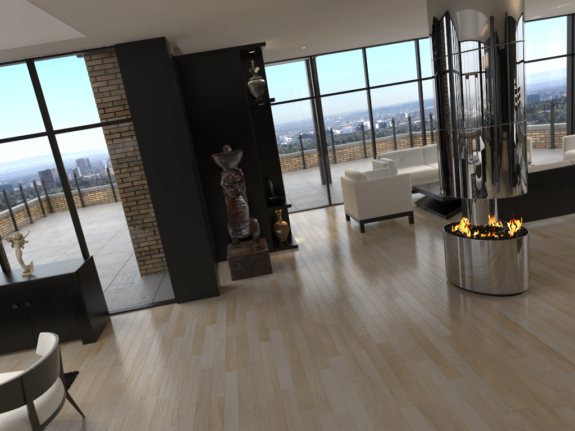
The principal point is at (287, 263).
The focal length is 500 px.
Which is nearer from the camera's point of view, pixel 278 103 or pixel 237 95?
pixel 237 95

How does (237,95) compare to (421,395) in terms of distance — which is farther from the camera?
(237,95)

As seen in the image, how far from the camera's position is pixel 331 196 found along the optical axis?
31.5 feet

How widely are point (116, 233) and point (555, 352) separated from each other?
170 inches

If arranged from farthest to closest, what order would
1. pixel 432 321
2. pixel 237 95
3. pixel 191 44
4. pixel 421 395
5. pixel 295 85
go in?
1. pixel 295 85
2. pixel 237 95
3. pixel 191 44
4. pixel 432 321
5. pixel 421 395

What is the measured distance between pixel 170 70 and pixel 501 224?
352 cm

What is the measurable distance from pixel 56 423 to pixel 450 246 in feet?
11.9

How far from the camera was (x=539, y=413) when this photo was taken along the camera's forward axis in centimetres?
282

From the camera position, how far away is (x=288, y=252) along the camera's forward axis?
6912 mm

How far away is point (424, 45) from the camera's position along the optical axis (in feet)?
29.6

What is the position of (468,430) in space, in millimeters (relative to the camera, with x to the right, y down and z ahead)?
(1014, 940, 2777)

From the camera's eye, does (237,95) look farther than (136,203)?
Yes

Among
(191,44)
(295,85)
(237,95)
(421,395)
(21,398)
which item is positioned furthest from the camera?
(295,85)

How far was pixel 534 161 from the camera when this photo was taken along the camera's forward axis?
9.85m

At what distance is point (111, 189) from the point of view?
207 inches

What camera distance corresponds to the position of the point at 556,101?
9.57 m

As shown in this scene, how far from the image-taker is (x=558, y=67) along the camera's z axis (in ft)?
30.8

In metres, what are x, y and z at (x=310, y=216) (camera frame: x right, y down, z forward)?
(0.41, -0.85, 8.99)

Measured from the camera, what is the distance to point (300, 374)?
144 inches

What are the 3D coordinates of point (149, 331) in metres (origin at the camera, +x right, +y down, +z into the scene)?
(-1.38, 0.69, 4.93)

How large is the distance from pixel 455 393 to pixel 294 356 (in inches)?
50.9

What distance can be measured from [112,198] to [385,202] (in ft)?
12.5

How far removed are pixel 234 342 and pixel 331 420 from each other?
5.02 feet
